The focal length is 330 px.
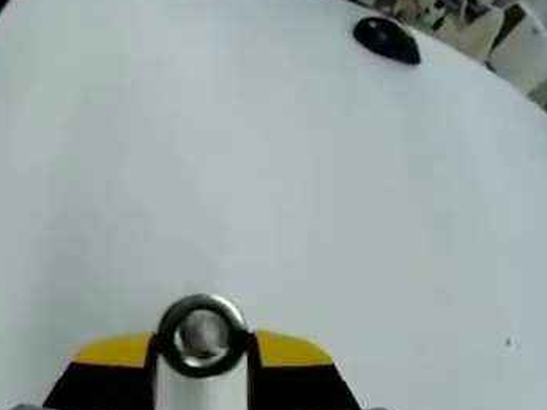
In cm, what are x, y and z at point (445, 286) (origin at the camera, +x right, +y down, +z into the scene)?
(16.9, 7.7, 28.6)

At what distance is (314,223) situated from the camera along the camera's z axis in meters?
0.25

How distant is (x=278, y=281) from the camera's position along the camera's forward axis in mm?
226

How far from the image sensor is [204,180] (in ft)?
0.77

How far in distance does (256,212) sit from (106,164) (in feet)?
0.37

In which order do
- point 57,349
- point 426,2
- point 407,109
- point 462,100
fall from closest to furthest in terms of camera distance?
1. point 57,349
2. point 407,109
3. point 462,100
4. point 426,2

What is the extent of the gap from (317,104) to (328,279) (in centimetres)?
16.0

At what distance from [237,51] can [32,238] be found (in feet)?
0.80

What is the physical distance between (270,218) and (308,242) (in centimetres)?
3.4

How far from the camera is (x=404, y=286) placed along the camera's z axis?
266 mm

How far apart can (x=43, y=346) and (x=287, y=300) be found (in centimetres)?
16.1

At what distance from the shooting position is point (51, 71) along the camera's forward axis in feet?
0.71

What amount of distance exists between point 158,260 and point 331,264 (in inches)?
4.94

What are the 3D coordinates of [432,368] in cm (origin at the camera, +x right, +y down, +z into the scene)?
(15.1, 14.3, 25.0)

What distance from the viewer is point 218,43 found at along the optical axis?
0.960 ft

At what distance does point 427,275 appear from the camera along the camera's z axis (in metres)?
0.28

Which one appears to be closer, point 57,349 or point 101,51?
point 57,349

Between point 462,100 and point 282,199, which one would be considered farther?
point 462,100

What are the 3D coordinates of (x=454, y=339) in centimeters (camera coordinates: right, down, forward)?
(18.2, 12.7, 27.0)

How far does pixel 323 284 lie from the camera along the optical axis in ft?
0.78

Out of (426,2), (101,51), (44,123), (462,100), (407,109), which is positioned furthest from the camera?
(426,2)

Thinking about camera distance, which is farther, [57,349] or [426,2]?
[426,2]

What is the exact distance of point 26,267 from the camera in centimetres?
16.4
